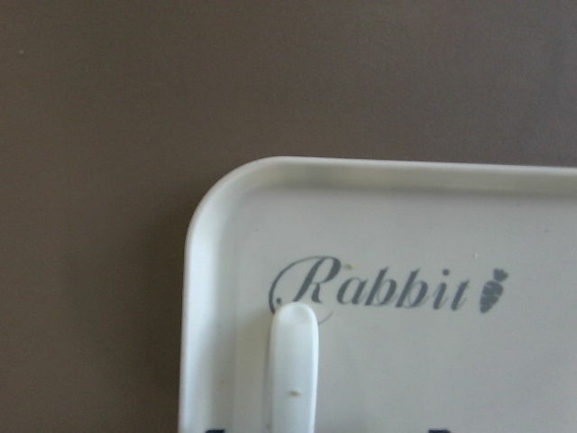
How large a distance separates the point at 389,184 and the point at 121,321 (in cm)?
11.6

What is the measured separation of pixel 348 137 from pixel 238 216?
2.02 inches

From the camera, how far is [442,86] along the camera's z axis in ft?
0.517

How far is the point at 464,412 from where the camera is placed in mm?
156

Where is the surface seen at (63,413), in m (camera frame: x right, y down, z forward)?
(-0.090, 0.079, 0.165)

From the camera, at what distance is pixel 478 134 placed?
0.157 m

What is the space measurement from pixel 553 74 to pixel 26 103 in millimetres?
203

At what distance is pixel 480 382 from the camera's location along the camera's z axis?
156mm

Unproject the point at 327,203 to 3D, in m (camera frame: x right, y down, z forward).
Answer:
(0.014, -0.004, 0.157)

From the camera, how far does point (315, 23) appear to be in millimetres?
159

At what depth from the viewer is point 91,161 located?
0.163 meters

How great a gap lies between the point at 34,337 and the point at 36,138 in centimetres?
7.9

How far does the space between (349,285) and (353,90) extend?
0.074m

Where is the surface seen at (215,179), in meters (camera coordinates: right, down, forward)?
(-0.029, -0.014, 0.162)

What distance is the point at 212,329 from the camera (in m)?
0.156

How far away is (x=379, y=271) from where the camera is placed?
0.157 metres

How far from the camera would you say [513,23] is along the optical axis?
0.156 meters

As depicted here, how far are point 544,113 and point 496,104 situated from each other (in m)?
0.018
